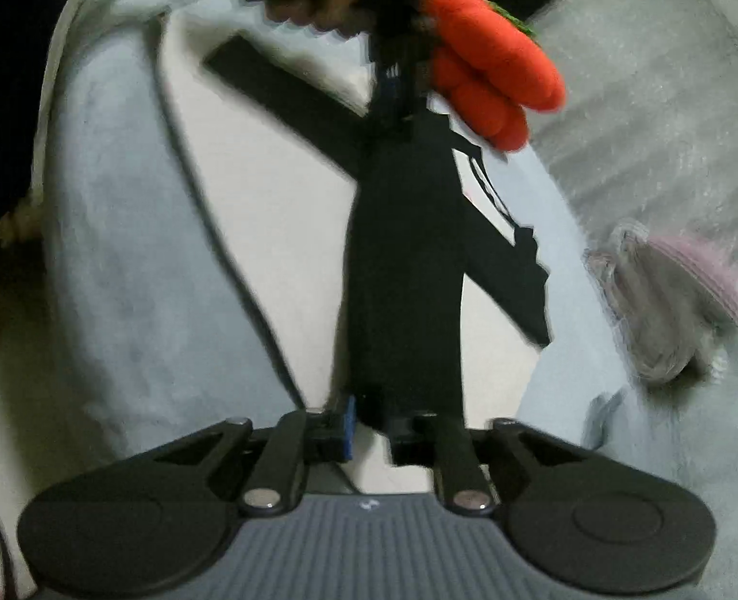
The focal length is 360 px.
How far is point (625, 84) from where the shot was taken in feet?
5.330

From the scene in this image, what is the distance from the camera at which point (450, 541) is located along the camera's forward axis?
4.4cm

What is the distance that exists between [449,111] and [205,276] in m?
0.594

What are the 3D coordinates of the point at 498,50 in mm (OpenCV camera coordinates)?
(226, -436, 479)

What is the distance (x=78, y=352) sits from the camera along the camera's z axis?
9.1 centimetres

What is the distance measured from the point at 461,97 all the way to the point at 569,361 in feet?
1.677

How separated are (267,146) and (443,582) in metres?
0.222

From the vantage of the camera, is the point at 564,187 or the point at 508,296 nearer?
the point at 508,296

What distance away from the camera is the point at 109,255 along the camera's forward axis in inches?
4.41

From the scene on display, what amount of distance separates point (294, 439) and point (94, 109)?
0.190m

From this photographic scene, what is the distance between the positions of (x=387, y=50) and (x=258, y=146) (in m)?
0.135

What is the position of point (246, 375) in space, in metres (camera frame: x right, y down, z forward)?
(-0.049, 0.030, 0.134)

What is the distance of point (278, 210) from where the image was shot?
18.1cm

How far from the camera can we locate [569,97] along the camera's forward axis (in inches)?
75.12

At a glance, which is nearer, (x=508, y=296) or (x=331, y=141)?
(x=331, y=141)

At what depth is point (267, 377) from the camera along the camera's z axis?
0.140 metres

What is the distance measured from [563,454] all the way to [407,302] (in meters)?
0.143

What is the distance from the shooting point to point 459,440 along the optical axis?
7.9 centimetres

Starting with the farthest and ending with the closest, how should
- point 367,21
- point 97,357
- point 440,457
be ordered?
point 367,21 > point 97,357 > point 440,457

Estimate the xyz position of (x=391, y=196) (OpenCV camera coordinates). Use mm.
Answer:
(16, -75, 252)

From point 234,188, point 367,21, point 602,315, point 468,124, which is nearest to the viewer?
point 234,188

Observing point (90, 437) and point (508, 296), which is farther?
point (508, 296)

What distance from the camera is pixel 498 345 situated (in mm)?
275
